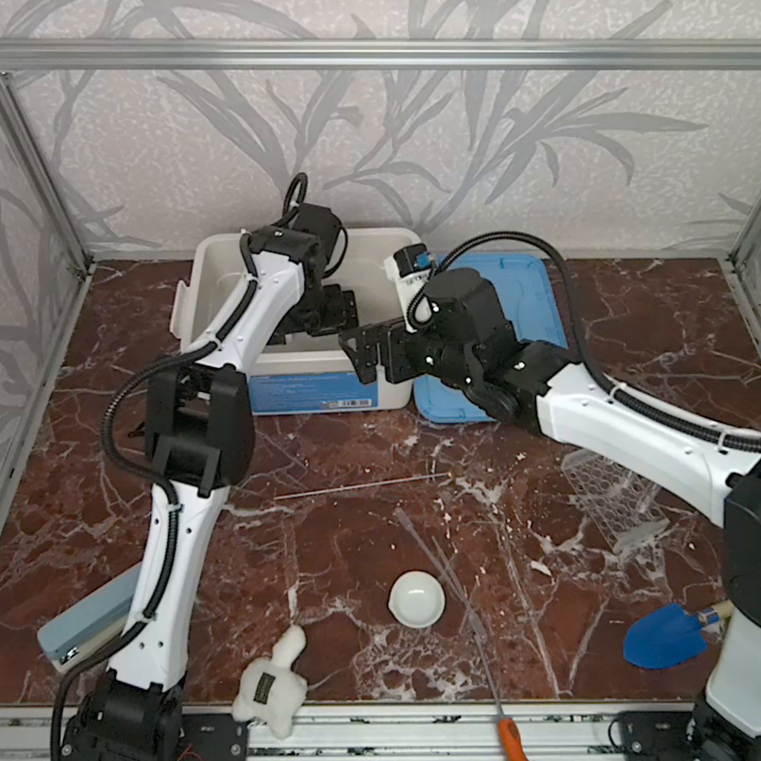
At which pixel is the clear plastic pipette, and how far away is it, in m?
(399, 514), 0.931 m
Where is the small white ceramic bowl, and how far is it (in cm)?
(416, 600), 84.7 cm
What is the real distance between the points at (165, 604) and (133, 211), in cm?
74.5
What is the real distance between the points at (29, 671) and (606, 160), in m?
1.08
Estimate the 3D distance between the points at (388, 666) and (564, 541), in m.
0.28
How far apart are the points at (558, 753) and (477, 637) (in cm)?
14.2
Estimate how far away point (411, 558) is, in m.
0.90
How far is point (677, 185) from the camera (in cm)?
117.9
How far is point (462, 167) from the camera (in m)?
1.15
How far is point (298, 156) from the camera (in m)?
1.13
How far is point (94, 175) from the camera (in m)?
1.15
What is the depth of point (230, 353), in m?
0.68
